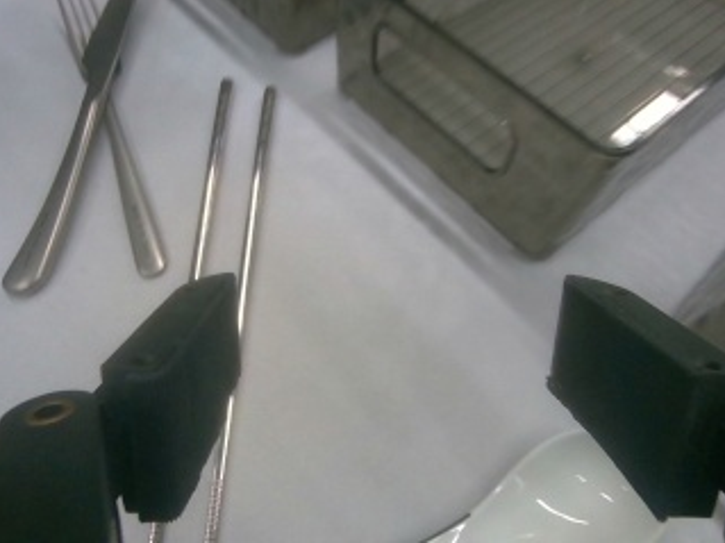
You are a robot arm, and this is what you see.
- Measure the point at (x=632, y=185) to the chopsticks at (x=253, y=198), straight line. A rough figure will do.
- 19cm.
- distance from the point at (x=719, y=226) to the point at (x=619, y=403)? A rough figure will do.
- 22cm.
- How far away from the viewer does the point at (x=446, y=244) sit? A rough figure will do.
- 23cm.
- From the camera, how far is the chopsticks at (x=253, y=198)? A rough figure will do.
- 24cm.
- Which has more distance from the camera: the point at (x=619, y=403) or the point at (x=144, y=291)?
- The point at (x=144, y=291).
